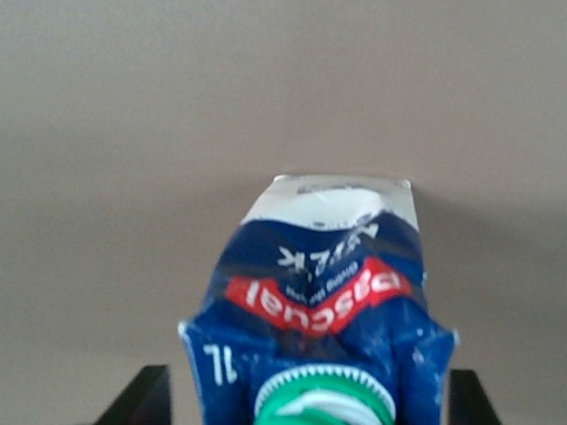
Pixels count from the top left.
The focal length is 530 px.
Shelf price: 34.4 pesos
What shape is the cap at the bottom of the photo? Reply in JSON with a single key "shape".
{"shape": "round"}
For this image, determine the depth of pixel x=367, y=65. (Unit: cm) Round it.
The depth is 27 cm.
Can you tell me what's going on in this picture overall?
A blue Pascual carton with a red banner and a green and white cap appears upside down against a plain greyish-beige surface. Two dark gripper fingertips show at the bottom edge, one on each side of it. The rest of the surface is empty.
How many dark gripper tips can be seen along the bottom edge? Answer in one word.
Two
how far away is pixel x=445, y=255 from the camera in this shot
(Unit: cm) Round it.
29 cm.
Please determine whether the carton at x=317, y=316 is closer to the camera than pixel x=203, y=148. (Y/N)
Y
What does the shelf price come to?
The shelf price is 34.4 pesos.
